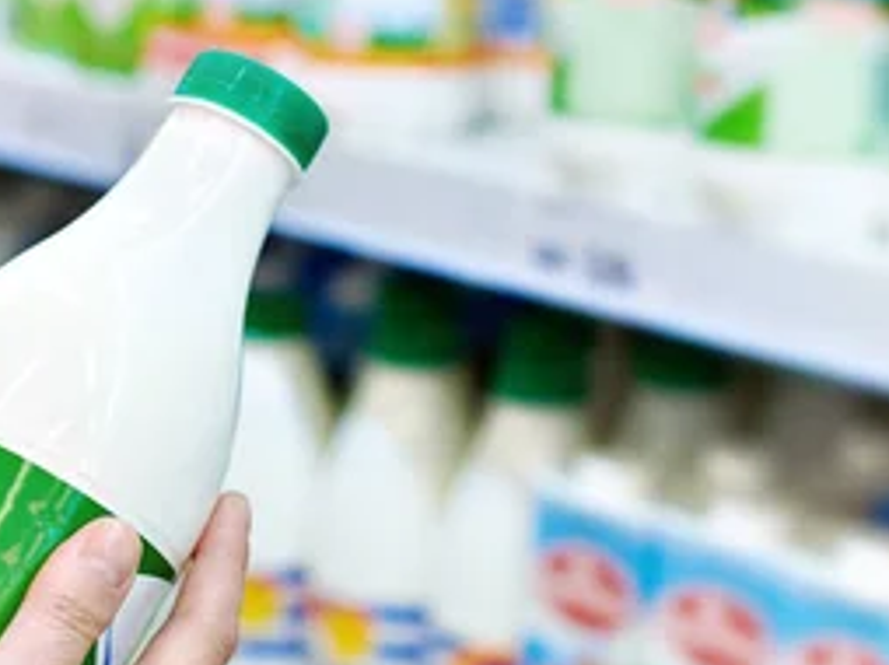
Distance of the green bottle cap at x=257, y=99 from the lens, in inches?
Maybe 48.2 inches.
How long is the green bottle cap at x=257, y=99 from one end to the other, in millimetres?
Somewhere around 45 millimetres.
